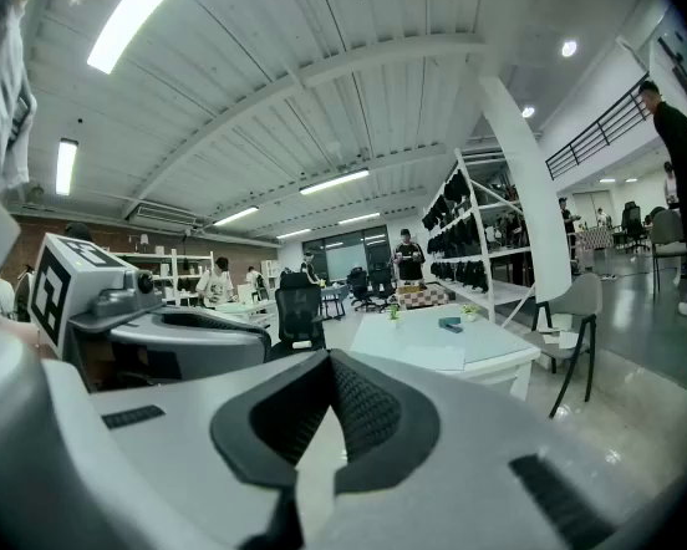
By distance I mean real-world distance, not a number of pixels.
Point (x=270, y=172) and point (x=425, y=197) are 3.82 meters apart.
Point (x=224, y=207) and point (x=248, y=258) are 1.76 meters apart.
Point (x=258, y=142) and point (x=403, y=123) are 2.01 meters apart.
The difference in camera distance, point (x=270, y=172) minus point (x=258, y=142), is 0.76 meters.
Comparing how far point (x=425, y=197) and point (x=224, y=207) are from the camera, the nearer is point (x=224, y=207).
With point (x=442, y=172) set to zero depth, point (x=248, y=258) sits at 1.54 meters.
The scene depth at point (x=403, y=123) is 2.06 meters.
